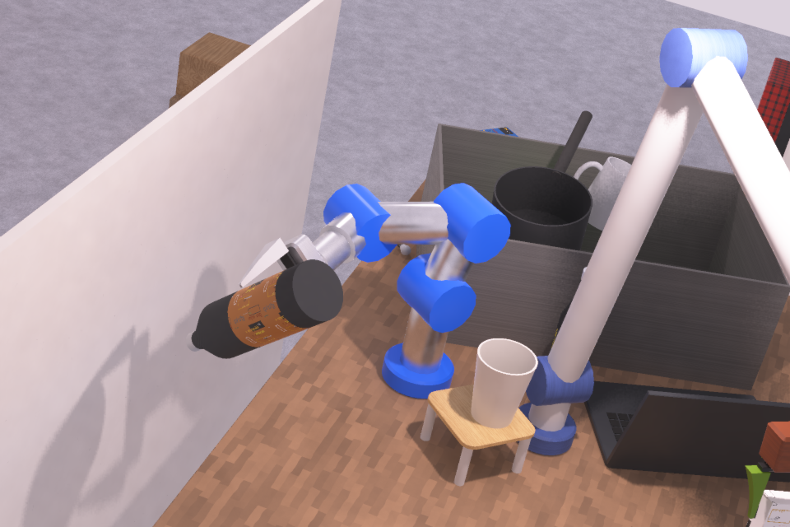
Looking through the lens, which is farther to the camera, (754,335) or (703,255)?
(703,255)

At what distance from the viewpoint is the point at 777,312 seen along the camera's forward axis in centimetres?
239.0

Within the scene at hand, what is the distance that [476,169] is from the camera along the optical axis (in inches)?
106.14

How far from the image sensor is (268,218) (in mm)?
2853

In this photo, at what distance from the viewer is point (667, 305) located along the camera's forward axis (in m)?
2.385

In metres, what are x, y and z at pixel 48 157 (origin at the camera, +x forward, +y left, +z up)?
(4.504, 1.110, 0.339)

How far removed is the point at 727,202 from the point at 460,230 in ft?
2.644

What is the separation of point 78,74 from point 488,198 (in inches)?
107.07

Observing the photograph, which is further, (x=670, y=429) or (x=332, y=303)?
(x=670, y=429)

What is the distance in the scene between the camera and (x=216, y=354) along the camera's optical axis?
6.780ft

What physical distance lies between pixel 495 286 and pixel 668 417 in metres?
0.402

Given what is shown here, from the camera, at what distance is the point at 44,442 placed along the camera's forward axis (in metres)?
2.135

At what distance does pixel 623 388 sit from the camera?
239.0cm

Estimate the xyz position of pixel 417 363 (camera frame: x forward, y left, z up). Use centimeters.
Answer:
(226.9, -3.7, -16.2)

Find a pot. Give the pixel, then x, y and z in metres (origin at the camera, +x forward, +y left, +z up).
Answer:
(547, 199), at (2.495, -0.271, 0.113)

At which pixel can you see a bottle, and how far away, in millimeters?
(268, 310), 1941 millimeters

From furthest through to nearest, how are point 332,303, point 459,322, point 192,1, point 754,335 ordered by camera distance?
point 192,1 > point 754,335 > point 459,322 > point 332,303

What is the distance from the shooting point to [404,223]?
218.1 centimetres

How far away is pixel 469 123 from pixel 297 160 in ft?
8.020
